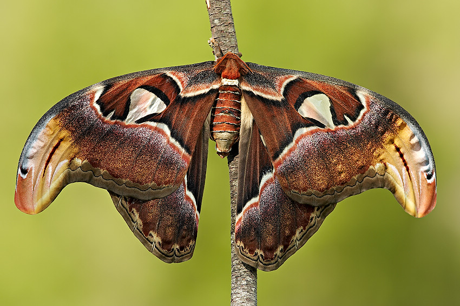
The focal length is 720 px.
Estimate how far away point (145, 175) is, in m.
0.361
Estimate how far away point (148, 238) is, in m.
0.376
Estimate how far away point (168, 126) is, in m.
0.370
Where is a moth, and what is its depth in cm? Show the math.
Pixel: (232, 111)
Endpoints: (24, 150), (430, 153)
Apparent size = √((430 - 24)² + (153 - 150)²) = 406 px
Physical size ≈ 21.0 cm
Distance = focal length × physical size / apparent size = 720 × 21.0 / 406 = 37.2 cm
